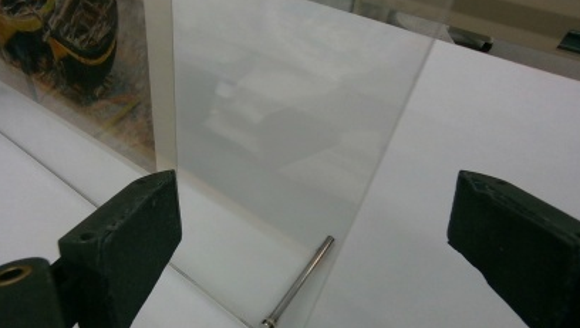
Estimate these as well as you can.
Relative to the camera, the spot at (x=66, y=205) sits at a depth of 0.190m.
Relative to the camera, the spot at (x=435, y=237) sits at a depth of 0.196m.
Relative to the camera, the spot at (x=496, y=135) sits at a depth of 0.276m.
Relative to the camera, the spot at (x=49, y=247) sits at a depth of 0.170m.
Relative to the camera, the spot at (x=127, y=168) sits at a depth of 0.214m.
